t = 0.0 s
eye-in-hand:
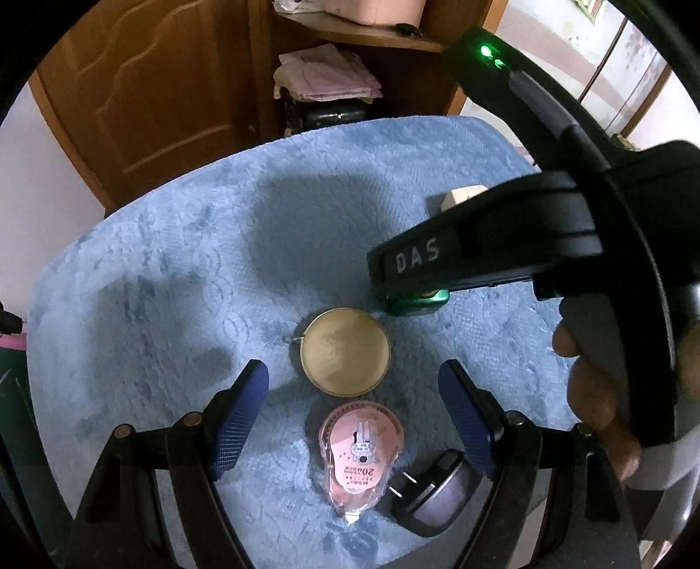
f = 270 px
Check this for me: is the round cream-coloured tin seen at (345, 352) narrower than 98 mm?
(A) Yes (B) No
A
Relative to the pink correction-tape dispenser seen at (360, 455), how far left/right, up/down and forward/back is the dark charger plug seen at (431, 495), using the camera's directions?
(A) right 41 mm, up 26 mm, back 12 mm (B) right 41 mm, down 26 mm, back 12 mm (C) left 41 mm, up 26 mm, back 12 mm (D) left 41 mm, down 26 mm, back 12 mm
B
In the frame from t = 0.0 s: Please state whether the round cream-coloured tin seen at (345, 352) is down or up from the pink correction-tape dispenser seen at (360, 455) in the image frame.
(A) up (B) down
A
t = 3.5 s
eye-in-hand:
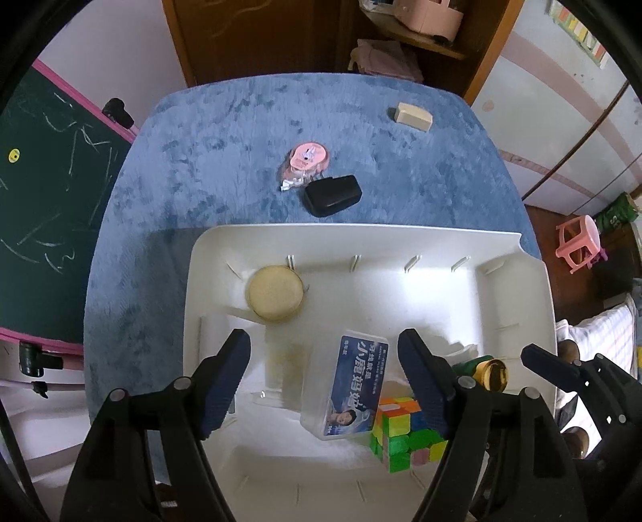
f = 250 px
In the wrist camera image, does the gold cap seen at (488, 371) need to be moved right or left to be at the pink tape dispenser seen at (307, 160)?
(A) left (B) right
A
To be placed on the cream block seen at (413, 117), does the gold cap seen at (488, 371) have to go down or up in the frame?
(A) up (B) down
A
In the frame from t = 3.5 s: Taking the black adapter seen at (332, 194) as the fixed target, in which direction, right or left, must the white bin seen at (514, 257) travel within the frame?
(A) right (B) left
B
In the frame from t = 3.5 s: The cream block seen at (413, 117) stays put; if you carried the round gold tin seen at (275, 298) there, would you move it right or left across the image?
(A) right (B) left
A
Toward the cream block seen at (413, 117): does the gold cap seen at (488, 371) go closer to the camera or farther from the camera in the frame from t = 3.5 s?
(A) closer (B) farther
B
